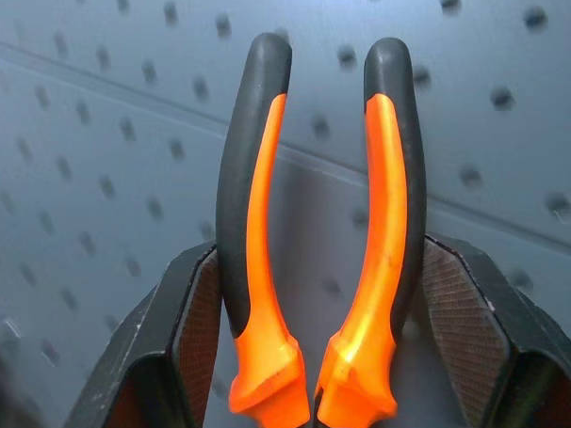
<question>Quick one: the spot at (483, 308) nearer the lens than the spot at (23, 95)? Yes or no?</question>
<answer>yes</answer>
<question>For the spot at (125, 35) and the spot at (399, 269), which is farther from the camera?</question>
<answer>the spot at (125, 35)</answer>
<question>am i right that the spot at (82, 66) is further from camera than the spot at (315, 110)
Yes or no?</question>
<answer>yes</answer>
